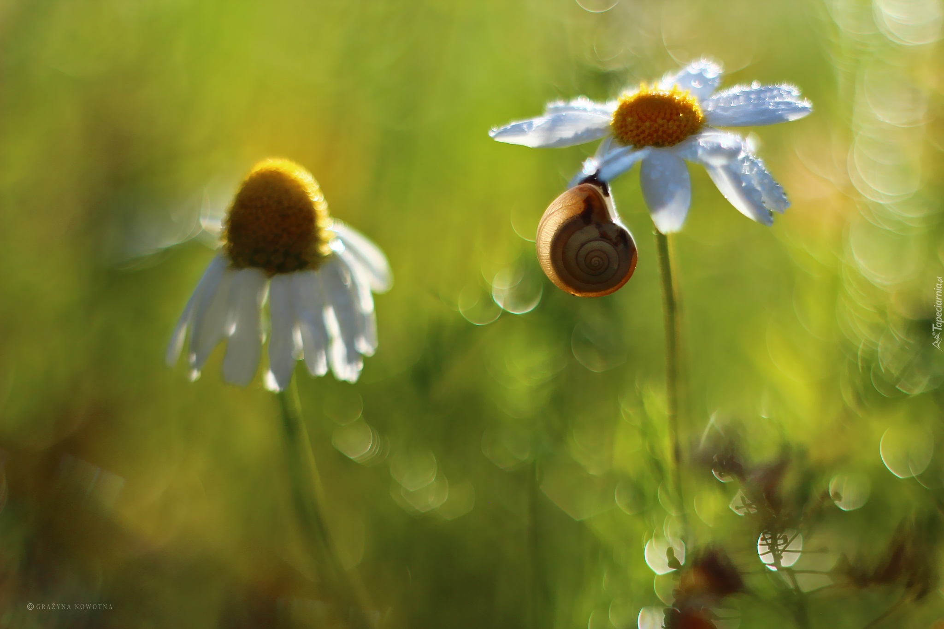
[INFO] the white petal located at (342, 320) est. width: 4 mm
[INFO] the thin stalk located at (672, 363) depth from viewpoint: 73 mm
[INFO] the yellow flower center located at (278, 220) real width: 10 mm
